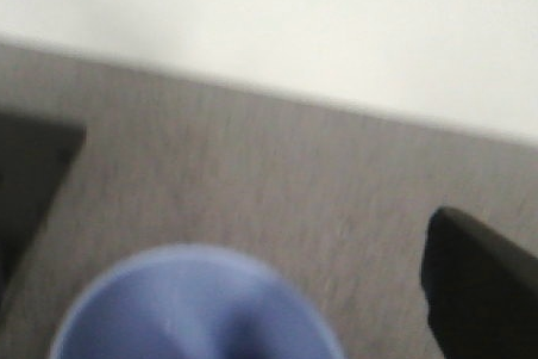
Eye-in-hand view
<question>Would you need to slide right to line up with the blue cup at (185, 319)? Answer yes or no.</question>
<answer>no</answer>
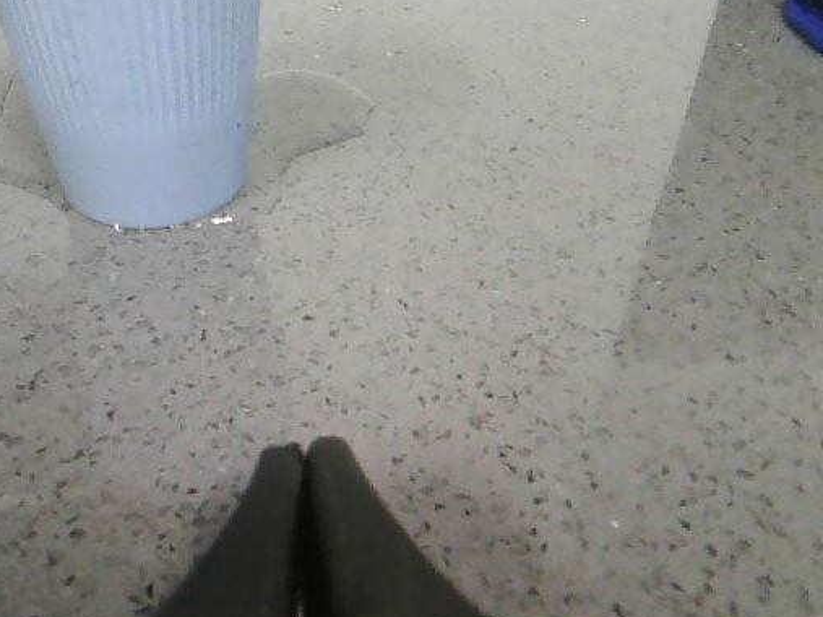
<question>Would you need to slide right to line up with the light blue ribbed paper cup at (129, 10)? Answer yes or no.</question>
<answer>no</answer>
